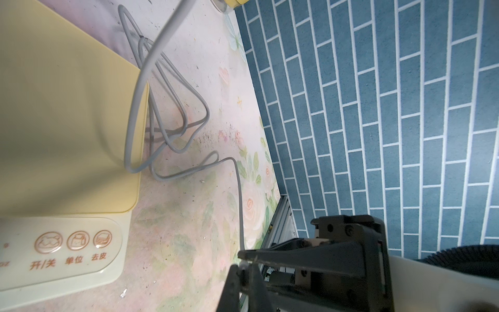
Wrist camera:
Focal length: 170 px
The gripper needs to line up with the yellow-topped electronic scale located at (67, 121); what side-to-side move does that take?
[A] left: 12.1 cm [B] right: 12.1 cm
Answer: [A]
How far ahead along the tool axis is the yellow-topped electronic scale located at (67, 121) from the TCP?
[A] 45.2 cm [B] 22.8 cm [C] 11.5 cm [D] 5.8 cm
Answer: [D]
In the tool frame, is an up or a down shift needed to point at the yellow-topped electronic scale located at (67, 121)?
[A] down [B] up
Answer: [B]
